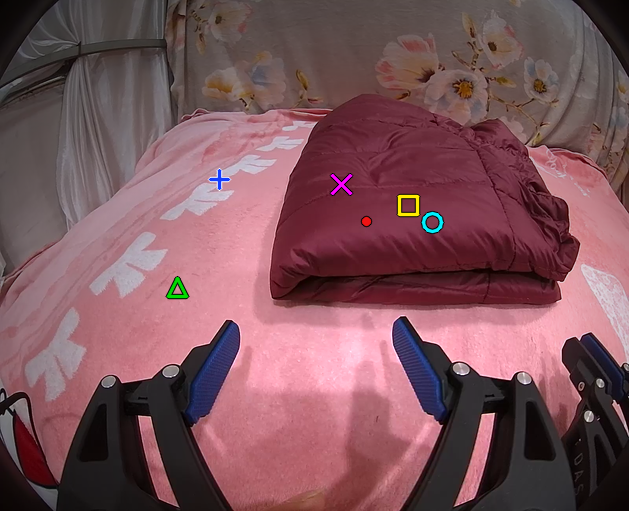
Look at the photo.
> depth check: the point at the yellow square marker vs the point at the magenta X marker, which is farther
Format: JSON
{"value": "point at the magenta X marker"}
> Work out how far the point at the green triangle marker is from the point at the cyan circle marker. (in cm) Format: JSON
{"value_cm": 20.4}
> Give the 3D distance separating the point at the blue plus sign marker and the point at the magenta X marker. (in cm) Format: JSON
{"value_cm": 31.5}
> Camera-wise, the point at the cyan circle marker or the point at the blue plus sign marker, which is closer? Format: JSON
{"value": "point at the cyan circle marker"}
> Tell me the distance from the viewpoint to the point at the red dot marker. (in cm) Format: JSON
{"value_cm": 13.1}
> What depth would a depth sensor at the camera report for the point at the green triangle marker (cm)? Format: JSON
{"value_cm": 18.9}
